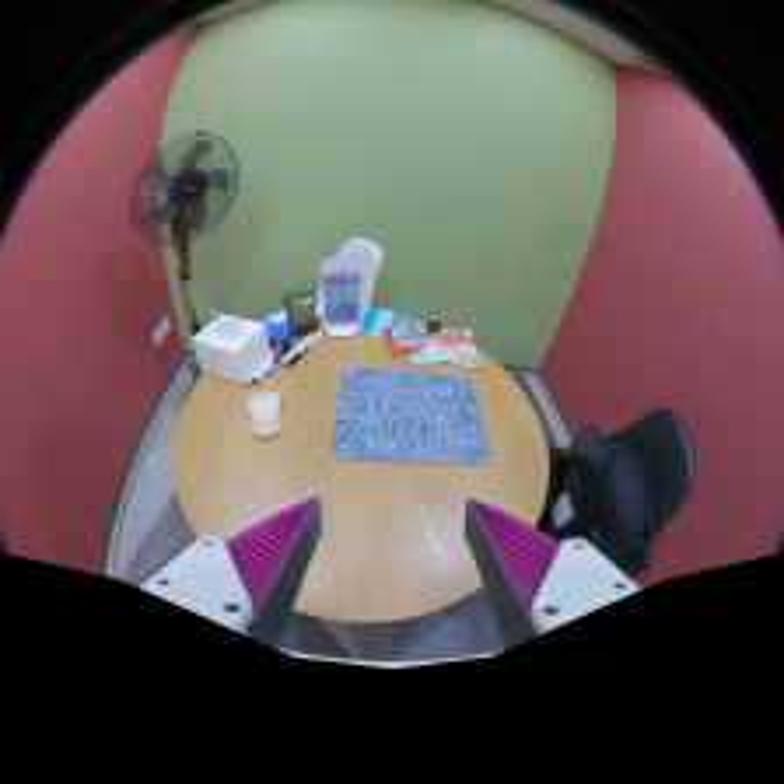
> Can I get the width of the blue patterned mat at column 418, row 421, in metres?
Around 0.297 metres, I'd say.
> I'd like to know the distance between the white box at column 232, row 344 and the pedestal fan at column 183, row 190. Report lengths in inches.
It's about 26.6 inches.
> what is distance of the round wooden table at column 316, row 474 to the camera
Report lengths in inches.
19.5 inches, roughly.
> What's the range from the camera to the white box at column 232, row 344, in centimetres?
The depth is 57.3 centimetres.
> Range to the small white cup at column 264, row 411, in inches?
The camera is 20.9 inches from the small white cup at column 264, row 411.
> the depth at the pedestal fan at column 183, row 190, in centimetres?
Estimated at 65.1 centimetres.
